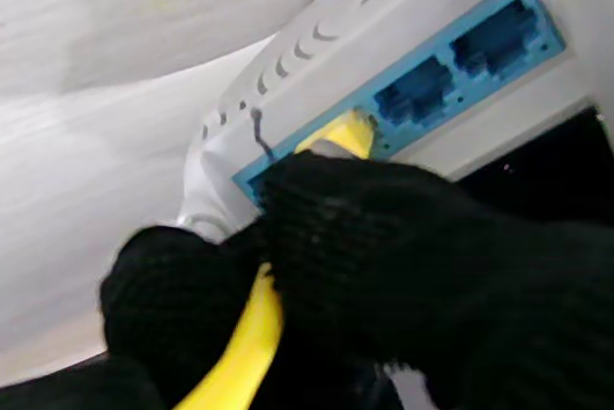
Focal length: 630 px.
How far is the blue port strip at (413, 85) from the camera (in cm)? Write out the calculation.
Actual size: about 1.5 cm
Edge pixels: (398, 61), (440, 125)
Size in the image = sqrt((440 - 398)^2 + (125 - 61)^2) = 77 px
Depth = focal length * actual size / size in the image = 630 * 1.5 / 77 = 12.3 cm
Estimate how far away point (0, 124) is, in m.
0.178
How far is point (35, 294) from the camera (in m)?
0.303
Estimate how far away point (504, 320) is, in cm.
6.8
